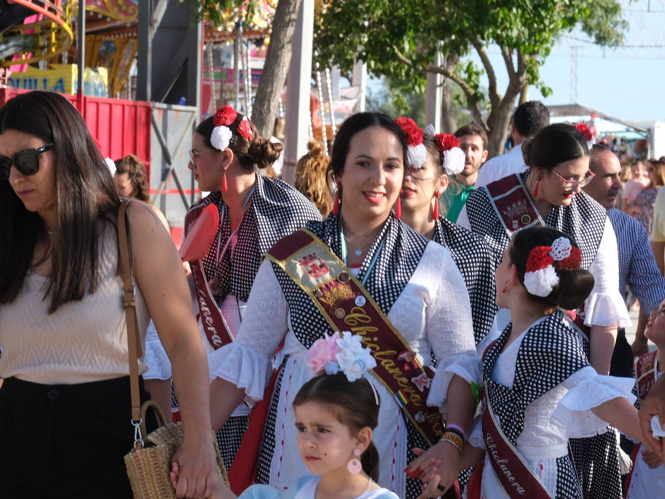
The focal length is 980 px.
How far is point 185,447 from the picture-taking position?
8.22 feet

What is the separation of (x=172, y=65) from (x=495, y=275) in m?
10.8

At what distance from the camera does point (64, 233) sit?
2.53 m

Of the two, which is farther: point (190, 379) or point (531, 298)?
point (531, 298)

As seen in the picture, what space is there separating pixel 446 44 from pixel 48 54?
606cm

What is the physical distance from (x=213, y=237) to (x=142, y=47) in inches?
343

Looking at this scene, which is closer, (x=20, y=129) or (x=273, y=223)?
(x=20, y=129)

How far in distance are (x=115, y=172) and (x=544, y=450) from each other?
4.13m

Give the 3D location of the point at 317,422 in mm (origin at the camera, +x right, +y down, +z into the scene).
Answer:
(-41, 485, 2751)

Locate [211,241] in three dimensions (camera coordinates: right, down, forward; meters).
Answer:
(-0.53, -0.03, 4.29)

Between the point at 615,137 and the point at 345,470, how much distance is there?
25.7m

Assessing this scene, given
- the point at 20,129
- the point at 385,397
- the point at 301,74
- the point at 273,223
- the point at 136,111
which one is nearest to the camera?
the point at 20,129

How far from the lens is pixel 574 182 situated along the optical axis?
4477 millimetres

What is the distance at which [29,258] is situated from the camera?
8.61 feet

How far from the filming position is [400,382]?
10.0 feet

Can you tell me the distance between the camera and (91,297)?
252 centimetres

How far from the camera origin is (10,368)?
2581 mm

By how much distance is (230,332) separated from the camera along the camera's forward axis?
14.9ft

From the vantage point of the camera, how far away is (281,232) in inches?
182

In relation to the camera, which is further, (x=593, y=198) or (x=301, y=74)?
(x=301, y=74)

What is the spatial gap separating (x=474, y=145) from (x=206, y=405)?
520 cm

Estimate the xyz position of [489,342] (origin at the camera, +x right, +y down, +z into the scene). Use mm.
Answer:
(563, 332, 3502)

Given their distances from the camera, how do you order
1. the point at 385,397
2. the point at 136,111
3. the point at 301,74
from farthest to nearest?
the point at 136,111
the point at 301,74
the point at 385,397
